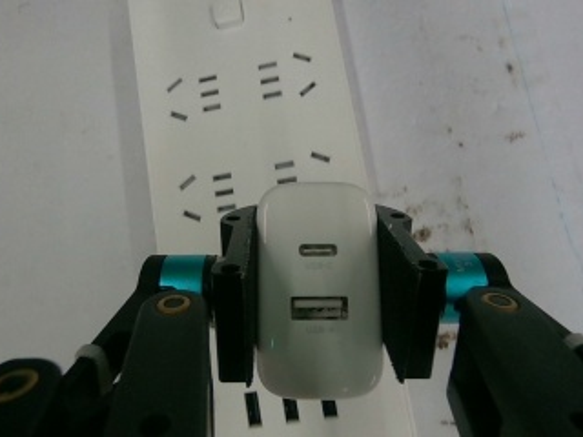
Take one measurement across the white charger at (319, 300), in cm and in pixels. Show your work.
Real size ≈ 5.3 cm
Endpoints: (319, 182), (319, 397)
Size in pixels = 397 - 182 = 215 px
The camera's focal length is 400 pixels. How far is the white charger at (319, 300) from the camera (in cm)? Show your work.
Distance = focal length × real size / size in pixels = 400 × 5.3 / 215 = 9.9 cm
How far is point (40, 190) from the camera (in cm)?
19.8
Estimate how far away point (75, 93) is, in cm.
20.2
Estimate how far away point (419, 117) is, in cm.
17.9
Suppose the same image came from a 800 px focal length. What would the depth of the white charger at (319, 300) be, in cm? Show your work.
Distance = focal length × real size / size in pixels = 800 × 5.3 / 215 = 19.7 cm
